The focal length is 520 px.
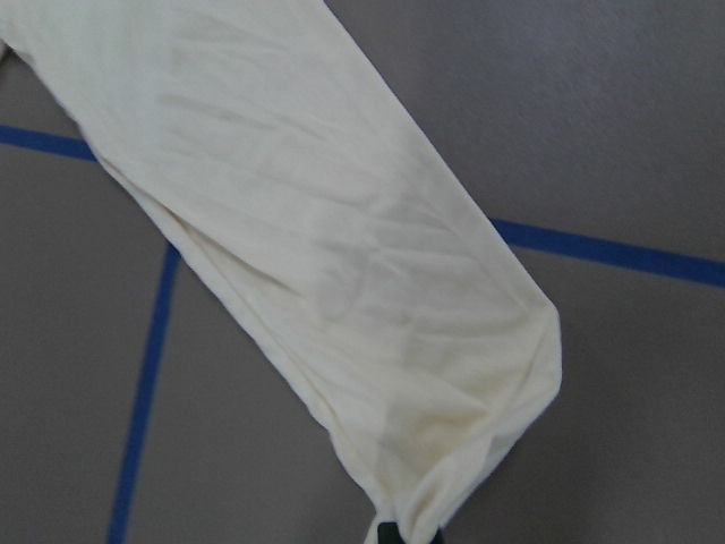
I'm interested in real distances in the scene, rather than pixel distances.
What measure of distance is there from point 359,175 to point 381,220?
0.025 metres

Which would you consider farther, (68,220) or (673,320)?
(68,220)

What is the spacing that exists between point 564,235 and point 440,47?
10.3 cm

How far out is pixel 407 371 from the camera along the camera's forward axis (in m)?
0.233

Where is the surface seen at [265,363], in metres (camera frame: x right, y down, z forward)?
(-0.047, 0.045, 0.253)

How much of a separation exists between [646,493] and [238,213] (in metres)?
0.219

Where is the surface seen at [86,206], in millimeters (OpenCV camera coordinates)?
(-147, -34, 277)

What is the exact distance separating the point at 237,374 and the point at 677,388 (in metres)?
0.196

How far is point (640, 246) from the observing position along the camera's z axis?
0.725 feet

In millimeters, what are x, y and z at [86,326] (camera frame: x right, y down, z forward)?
(-145, 30, 274)

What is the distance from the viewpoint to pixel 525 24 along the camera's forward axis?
234 mm

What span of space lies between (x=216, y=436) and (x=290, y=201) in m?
0.121

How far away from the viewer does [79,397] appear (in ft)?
0.898

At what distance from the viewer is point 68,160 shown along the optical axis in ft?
0.919

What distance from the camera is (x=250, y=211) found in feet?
0.833

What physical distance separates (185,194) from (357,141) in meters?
0.090

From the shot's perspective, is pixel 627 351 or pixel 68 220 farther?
pixel 68 220

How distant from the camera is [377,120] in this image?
0.246 metres

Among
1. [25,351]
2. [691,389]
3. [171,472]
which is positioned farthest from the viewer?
[25,351]

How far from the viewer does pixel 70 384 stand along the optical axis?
10.83 inches

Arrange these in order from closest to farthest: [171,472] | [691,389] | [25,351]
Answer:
[691,389], [171,472], [25,351]

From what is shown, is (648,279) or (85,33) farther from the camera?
(85,33)

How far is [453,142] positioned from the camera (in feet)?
0.782
